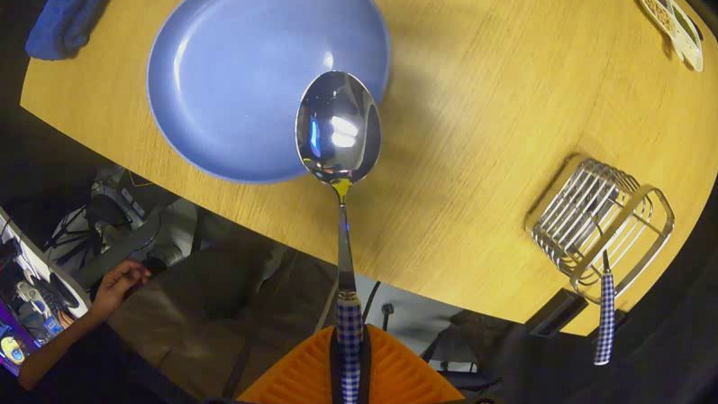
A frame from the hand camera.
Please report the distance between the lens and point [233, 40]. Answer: Somewhere near 19.4cm.
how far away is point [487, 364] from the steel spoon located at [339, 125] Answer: Around 133.2cm.
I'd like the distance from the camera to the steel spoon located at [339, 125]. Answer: Somewhere near 15.4cm.
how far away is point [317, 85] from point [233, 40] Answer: I'd say 12.6cm.
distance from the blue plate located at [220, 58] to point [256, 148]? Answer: It comes to 9.8cm.
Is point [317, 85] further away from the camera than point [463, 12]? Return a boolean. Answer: False
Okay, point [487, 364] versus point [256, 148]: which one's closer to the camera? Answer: Going with point [256, 148].
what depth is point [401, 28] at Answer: Close to 19.2cm.
